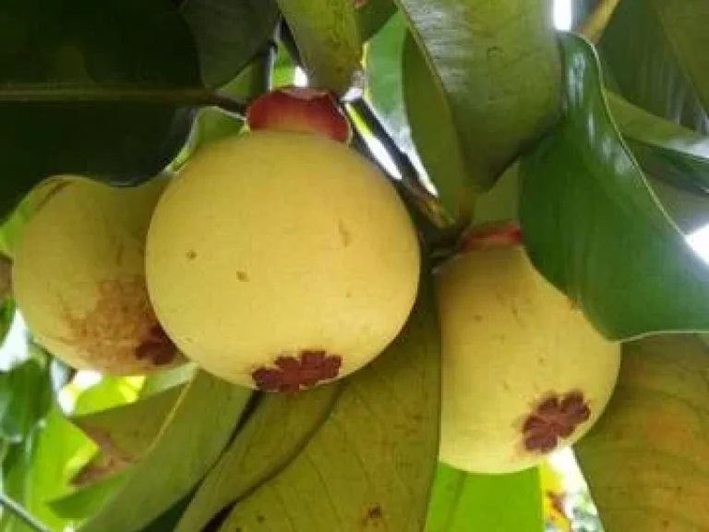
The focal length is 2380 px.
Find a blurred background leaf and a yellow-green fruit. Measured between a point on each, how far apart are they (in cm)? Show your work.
Blurred background leaf: pixel (485, 501), depth ≈ 64.7 cm
Yellow-green fruit: pixel (281, 260), depth ≈ 48.8 cm
Offset across the image ≈ 8.3 cm
Depth offset = 64.7 - 48.8 = 15.9 cm
Total distance = sqrt(offset across the image^2 + depth offset^2) = sqrt(8.3^2 + 15.9^2) = 17.9 cm
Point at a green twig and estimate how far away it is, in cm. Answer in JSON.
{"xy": [389, 145], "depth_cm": 58.3}
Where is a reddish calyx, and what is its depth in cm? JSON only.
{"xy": [299, 113], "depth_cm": 52.3}
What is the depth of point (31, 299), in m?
0.567
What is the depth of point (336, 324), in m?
0.493
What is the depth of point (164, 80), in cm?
55.3
